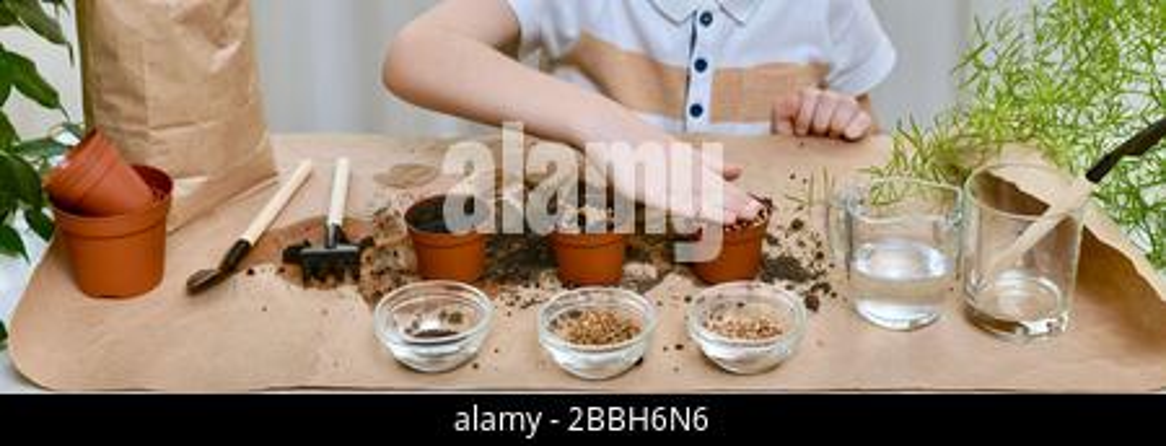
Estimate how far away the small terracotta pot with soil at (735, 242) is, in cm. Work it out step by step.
Opposite edges: (772, 200), (699, 280)
True size ≈ 8.9 cm
Apparent size = √((772 − 699)² + (280 − 200)²) = 108 px
Focal length ≈ 1310 px
Distance = focal length × true size ÷ apparent size = 1310 × 8.9 ÷ 108 = 108.0 cm
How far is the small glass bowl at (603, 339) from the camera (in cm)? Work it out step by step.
Opposite edges: (536, 328), (656, 328)
True size ≈ 9.0 cm
Apparent size = 656 − 536 = 120 px
Distance = focal length × true size ÷ apparent size = 1310 × 9.0 ÷ 120 = 98.2 cm
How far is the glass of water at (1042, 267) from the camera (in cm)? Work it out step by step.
Opposite edges: (1022, 163), (1022, 338)
True size ≈ 13.8 cm
Apparent size = 338 − 163 = 175 px
Distance = focal length × true size ÷ apparent size = 1310 × 13.8 ÷ 175 = 103.3 cm
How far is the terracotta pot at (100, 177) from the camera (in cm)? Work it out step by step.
Opposite edges: (78, 144), (143, 209)
True size ≈ 7.4 cm
Apparent size = √((143 − 78)² + (209 − 144)²) = 92 px
Distance = focal length × true size ÷ apparent size = 1310 × 7.4 ÷ 92 = 105.4 cm
